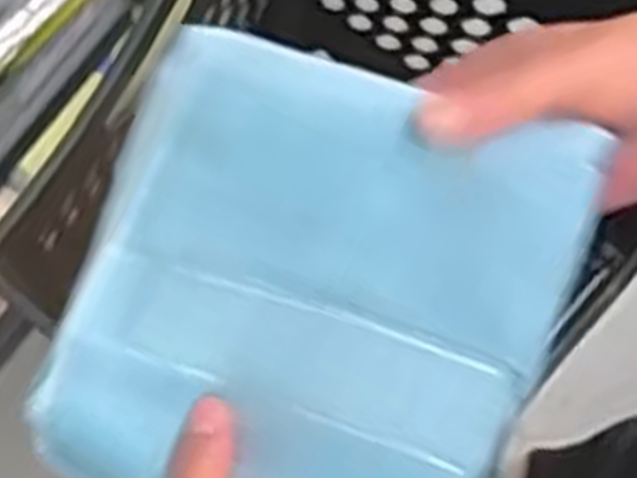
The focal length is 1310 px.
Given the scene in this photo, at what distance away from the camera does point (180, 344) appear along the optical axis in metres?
0.491

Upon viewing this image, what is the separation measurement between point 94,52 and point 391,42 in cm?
27.6

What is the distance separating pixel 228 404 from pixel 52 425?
6.6 cm

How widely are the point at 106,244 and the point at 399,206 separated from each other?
0.380 feet

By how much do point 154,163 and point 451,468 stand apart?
0.164m

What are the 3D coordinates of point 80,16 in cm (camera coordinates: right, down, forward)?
(-21.5, -20.2, 116.6)

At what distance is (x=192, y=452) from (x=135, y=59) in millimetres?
687

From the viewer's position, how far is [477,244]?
496 mm

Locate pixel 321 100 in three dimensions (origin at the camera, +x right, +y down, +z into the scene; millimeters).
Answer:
(1, -53, 510)

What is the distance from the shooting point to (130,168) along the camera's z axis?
20.61 inches

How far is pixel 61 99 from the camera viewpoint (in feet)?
4.051

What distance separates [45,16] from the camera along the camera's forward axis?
1.112 meters

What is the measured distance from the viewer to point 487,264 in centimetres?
49.5

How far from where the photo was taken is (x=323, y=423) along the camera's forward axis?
47.3 centimetres

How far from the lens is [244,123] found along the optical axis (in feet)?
1.668

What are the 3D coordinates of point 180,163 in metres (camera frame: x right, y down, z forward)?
(-0.054, -0.030, 0.514)

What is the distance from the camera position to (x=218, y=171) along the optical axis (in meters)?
0.506
